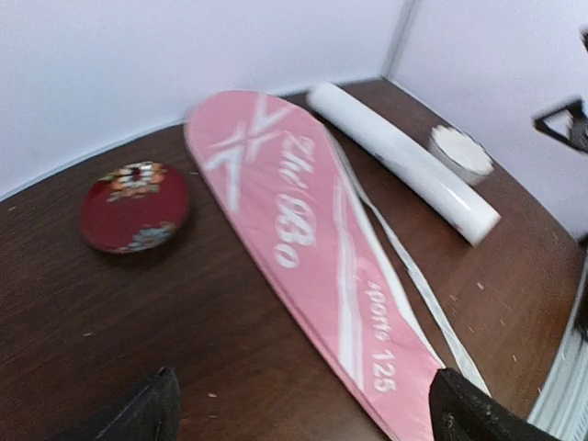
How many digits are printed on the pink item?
There are three digits printed on it.
Can you tell if point <267, 232> is closer to the camera than the bag at <404, 161>?
yes
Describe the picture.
A long pink item with white lettering lies on a dark brown surface with a white strip beside it, near a dark red rounded object, a white roll-like object and a small white object, with dark gripper tips at the bottom edge.
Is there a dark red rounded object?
Yes, a dark red rounded object is on the left.
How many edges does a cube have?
A cube has twelve edges.
Find out if point <217, 128> is farther than 120 cm from the camera
no
What's the spatial distance between the bag at <404, 161> and point <538, 199>?
approx. 46.1 cm
